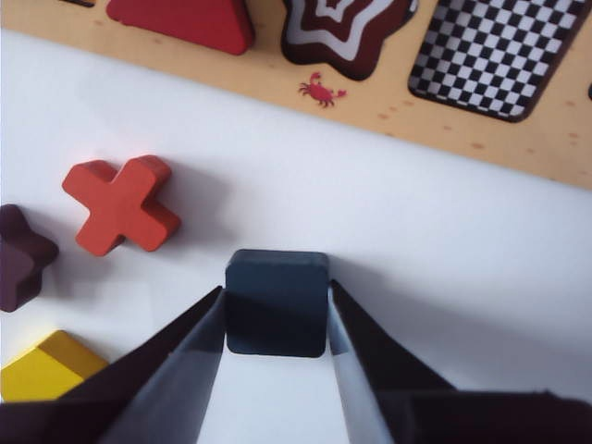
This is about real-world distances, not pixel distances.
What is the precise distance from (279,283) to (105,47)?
0.081 metres

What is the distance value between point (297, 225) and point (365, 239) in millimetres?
23

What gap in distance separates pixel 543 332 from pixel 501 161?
0.211 ft

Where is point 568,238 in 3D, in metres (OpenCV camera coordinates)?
(0.084, 0.006, 0.133)

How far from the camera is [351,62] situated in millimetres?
114

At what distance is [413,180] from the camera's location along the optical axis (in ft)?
0.425

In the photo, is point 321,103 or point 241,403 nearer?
point 321,103

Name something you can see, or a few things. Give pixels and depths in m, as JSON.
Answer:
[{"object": "cube", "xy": [277, 301], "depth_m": 0.117}, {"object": "yellow pentagon block", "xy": [42, 375], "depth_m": 0.143}, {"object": "red triangle", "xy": [185, 18], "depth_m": 0.103}, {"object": "star-shaped striped cut-out", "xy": [346, 31], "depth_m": 0.110}, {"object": "small red crab", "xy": [323, 90], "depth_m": 0.116}]

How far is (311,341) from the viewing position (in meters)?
0.122

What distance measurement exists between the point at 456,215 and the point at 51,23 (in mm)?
130

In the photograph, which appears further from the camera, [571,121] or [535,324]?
[535,324]

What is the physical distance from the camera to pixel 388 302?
0.142m

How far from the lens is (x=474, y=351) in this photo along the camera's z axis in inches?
5.74

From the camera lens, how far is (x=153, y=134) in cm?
12.8

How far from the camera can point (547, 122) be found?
0.114m

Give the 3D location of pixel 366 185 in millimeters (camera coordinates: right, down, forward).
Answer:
(20, -11, 131)

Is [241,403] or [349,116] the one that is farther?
[241,403]

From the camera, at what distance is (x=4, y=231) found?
0.429ft
